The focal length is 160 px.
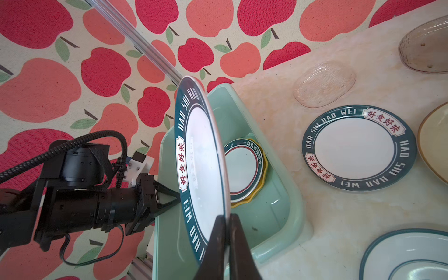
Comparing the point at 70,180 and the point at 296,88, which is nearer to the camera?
the point at 70,180

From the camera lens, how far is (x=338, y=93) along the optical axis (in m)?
0.41

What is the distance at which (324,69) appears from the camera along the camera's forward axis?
47.4cm

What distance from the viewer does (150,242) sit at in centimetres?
56.9

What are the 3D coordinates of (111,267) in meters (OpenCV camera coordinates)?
(-0.395, 0.430, 0.536)

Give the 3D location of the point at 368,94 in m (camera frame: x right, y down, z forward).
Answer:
(0.332, -0.085, 0.365)

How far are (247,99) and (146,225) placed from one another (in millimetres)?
504

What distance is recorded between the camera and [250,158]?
1.361ft

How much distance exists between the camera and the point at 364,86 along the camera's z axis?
37.9 centimetres

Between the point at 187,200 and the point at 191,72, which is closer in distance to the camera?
the point at 187,200

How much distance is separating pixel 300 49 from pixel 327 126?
33.0 cm

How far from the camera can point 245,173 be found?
412 millimetres

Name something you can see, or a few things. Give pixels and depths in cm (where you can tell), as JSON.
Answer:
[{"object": "mint-green plastic bin", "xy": [279, 218]}, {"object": "red ring", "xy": [242, 170]}, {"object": "white plate", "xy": [203, 170], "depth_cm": 15.9}, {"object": "matching lettered plate", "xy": [358, 147], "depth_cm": 32.0}]

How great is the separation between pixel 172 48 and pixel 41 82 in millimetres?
443

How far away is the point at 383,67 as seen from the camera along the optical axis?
1.222ft

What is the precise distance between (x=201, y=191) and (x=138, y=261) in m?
0.62

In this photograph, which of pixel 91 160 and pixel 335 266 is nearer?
pixel 91 160

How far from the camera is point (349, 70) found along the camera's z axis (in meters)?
0.42
